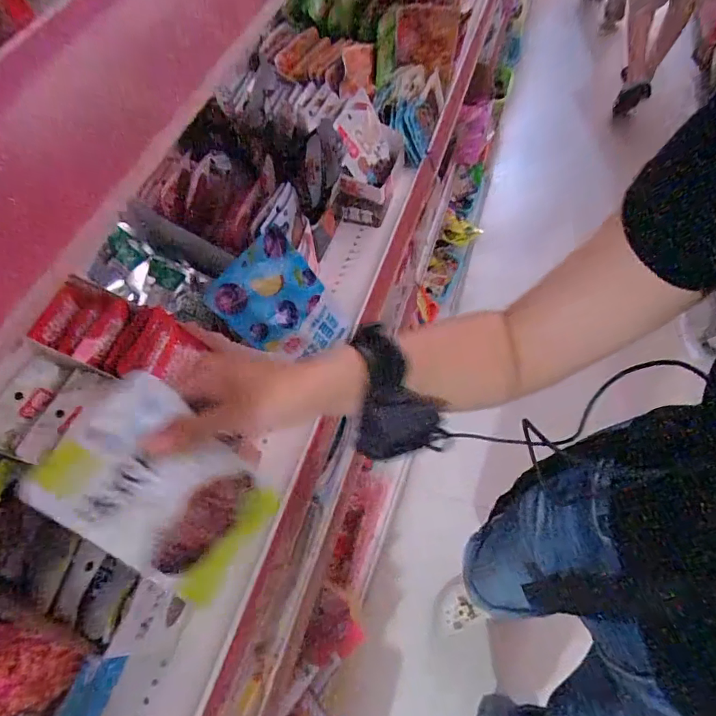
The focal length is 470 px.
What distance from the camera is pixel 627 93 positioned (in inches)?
67.70

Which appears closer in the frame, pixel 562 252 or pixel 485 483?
pixel 485 483

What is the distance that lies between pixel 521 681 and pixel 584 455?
2.874ft

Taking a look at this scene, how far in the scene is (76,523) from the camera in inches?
10.05

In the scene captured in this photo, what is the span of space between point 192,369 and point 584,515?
0.362 meters

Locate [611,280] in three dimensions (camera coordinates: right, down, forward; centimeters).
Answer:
(18.0, -5.6, 33.2)

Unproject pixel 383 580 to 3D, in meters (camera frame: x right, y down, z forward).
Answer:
(0.061, 0.545, 1.150)

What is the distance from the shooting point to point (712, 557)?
1.195ft

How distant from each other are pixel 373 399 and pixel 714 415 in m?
0.274

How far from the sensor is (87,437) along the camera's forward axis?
0.837 ft

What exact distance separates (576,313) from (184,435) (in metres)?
0.299

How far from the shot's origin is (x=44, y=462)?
24.3 centimetres

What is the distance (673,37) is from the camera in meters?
1.675

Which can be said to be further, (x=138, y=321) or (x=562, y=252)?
(x=562, y=252)

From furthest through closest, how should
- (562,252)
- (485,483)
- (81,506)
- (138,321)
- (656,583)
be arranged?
(562,252)
(485,483)
(138,321)
(656,583)
(81,506)

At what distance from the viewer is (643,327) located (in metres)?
0.334

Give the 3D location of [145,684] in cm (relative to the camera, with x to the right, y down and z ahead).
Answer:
(-19.1, 29.2, 42.0)

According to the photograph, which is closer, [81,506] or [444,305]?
[81,506]

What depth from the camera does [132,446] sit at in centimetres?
26.9

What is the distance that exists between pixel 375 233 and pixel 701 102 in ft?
6.111

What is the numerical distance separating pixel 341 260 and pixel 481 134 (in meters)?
0.675

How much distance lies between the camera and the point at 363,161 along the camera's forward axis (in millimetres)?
612

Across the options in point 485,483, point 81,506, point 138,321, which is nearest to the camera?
point 81,506
